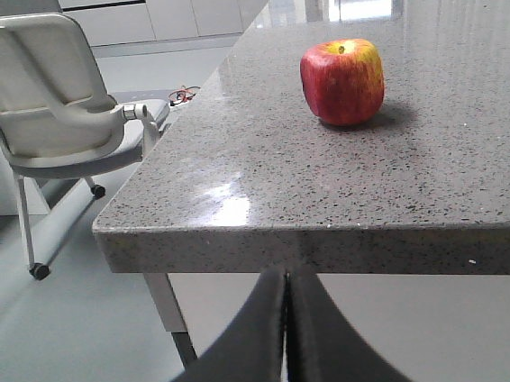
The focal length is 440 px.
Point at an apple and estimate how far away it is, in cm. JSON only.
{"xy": [341, 70], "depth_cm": 34.9}
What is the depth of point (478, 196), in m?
0.270
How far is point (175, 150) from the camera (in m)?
0.392
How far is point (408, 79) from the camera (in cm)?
45.9
